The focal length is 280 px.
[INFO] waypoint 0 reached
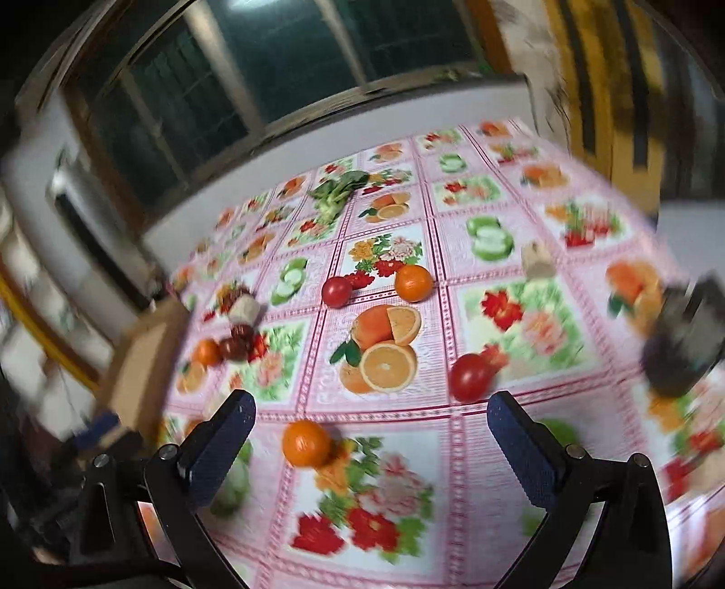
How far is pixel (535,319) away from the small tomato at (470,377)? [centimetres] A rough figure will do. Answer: around 8 centimeters
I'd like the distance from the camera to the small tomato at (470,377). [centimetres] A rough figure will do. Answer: around 16 centimeters
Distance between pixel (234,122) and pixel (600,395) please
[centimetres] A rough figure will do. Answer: around 188 centimeters
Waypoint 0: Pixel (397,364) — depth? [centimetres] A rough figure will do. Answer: around 22 centimeters
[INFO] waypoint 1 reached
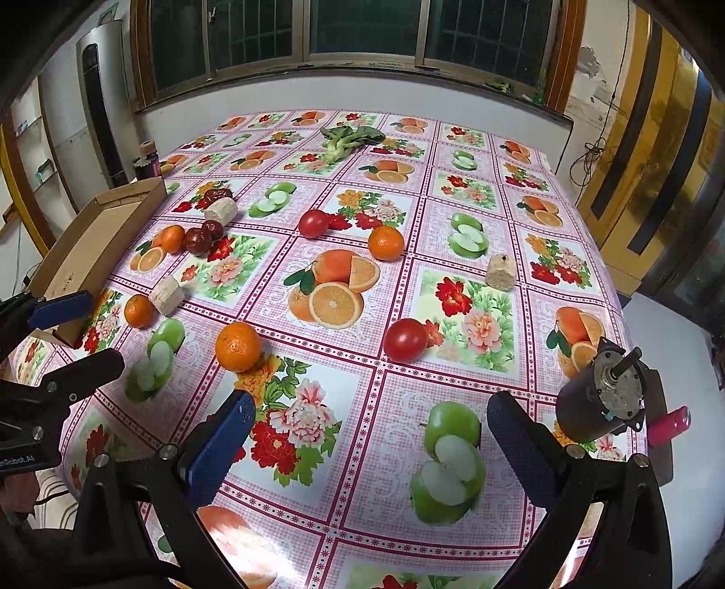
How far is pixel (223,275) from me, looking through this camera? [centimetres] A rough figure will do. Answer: around 25 centimeters
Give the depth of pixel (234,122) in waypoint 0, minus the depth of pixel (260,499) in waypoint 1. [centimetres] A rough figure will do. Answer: 110 centimeters
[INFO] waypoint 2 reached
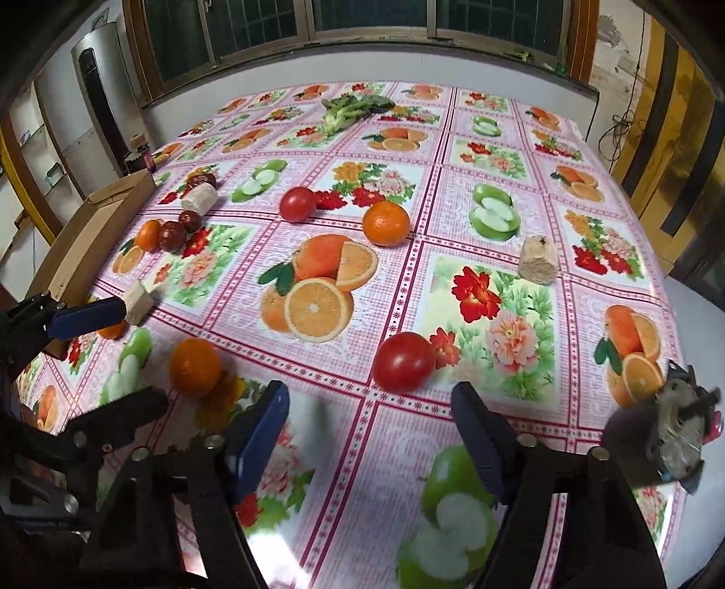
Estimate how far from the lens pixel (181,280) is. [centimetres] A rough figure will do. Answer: around 20 centimeters
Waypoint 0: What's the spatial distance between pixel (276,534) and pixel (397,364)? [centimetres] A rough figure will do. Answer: around 17 centimeters
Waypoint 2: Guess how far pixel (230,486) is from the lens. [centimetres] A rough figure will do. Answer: around 6 centimeters
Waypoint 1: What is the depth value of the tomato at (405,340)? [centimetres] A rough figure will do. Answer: around 19 centimeters
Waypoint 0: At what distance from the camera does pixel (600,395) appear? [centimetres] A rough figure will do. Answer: around 14 centimeters
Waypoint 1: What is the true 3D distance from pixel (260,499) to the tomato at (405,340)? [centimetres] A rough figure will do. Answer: around 14 centimeters
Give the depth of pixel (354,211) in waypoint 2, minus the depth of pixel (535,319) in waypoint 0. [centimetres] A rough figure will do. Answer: 3 centimeters
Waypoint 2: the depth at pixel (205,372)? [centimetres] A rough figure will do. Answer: around 13 centimeters
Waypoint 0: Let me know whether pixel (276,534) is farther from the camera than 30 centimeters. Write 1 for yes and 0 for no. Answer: 0
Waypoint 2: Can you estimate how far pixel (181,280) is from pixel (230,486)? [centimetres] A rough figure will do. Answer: around 20 centimeters
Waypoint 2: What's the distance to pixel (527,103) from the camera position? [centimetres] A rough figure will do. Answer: around 39 centimeters
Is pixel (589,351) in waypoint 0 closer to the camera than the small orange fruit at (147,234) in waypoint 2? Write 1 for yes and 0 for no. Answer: 1
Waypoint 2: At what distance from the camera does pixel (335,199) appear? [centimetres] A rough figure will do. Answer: around 24 centimeters
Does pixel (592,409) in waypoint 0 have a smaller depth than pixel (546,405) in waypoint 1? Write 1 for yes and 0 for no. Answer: 1
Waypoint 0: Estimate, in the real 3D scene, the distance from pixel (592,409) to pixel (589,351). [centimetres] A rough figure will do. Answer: around 5 centimeters
